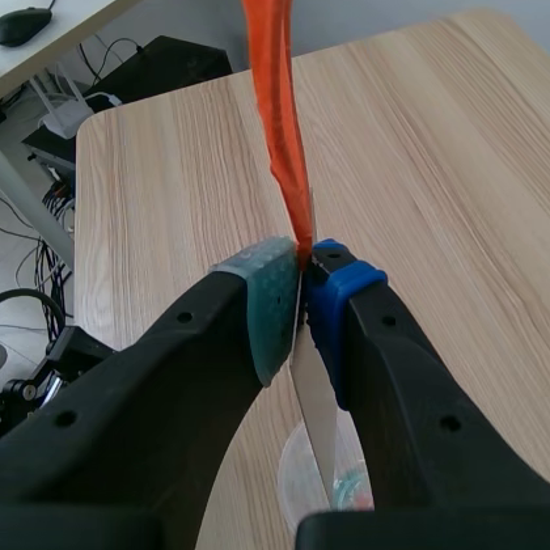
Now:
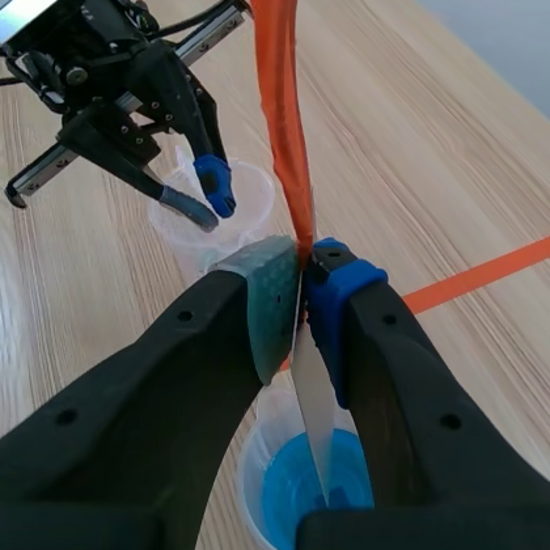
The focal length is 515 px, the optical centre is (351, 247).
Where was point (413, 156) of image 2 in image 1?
out of view
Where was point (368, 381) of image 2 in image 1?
on the gripper
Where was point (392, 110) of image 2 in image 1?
out of view
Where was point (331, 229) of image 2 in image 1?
hidden
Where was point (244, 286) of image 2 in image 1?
on the gripper
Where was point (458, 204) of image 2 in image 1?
out of view
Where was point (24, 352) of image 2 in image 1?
out of view
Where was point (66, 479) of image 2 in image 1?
on the gripper
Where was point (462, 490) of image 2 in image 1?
on the gripper
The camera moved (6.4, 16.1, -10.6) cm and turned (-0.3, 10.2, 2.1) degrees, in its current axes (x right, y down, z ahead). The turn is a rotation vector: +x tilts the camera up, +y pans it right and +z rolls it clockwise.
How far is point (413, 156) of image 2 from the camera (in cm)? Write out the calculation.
Match in image 1: out of view, so can't triangulate
Depth: about 54.3 cm
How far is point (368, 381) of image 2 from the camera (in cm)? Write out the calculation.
Match in image 1: it moves with the camera, so can't triangulate
Depth: about 8.8 cm
